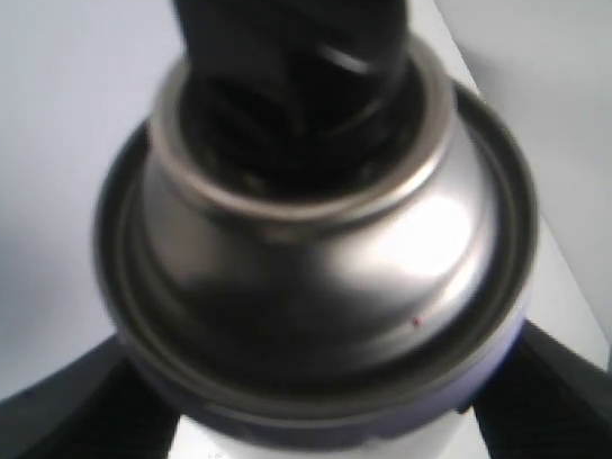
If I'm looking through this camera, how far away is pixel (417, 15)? Looks like 435 mm.
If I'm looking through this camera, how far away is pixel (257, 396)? Looks like 78 mm.
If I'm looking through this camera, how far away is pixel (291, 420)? Looks like 76 mm.
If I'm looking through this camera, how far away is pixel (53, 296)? Looks like 204 mm.
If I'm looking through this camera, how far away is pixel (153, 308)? Looks like 83 mm.
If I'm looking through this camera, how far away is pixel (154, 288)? Looks like 82 mm.
